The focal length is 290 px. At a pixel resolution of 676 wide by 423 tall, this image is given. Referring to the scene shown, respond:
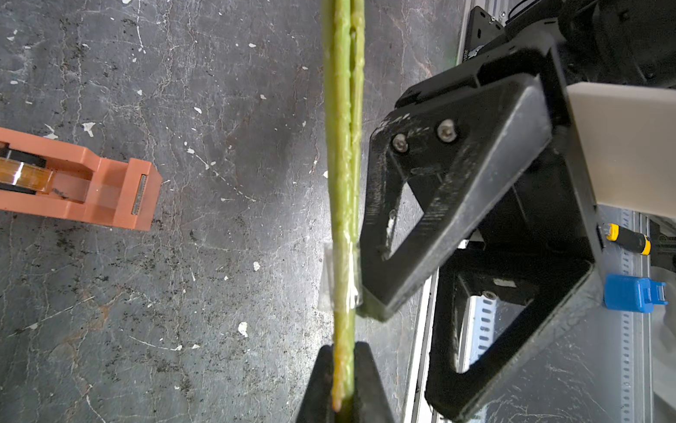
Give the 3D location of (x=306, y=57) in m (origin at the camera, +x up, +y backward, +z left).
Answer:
(0.158, -0.313, 0.034)

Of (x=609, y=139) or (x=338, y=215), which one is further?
(x=609, y=139)

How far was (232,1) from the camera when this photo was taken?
0.285 metres

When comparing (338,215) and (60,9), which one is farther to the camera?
(60,9)

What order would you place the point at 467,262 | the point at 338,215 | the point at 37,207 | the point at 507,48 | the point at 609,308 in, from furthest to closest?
the point at 609,308 → the point at 37,207 → the point at 467,262 → the point at 507,48 → the point at 338,215

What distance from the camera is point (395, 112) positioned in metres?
0.124

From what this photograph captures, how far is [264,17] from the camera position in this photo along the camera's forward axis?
0.298m

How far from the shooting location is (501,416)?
38.7 cm

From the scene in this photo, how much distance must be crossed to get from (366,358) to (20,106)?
297 mm

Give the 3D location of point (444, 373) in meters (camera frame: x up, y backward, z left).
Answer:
(-0.058, -0.112, -0.041)

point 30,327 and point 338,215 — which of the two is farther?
point 30,327

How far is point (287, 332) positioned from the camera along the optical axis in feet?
0.927

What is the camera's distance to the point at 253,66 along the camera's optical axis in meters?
0.289

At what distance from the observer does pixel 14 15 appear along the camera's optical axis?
8.59 inches

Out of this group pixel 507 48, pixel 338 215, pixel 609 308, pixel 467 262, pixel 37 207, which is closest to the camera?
pixel 338 215

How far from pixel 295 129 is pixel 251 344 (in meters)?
0.199

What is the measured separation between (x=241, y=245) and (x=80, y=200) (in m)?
0.116

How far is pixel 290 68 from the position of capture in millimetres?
305

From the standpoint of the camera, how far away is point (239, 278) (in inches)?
10.57

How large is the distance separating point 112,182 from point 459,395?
0.238 m

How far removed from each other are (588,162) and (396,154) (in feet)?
0.247

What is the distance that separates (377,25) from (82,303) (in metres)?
0.394

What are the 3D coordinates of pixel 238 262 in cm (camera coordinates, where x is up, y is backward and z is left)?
(-4.3, -26.9, 9.1)
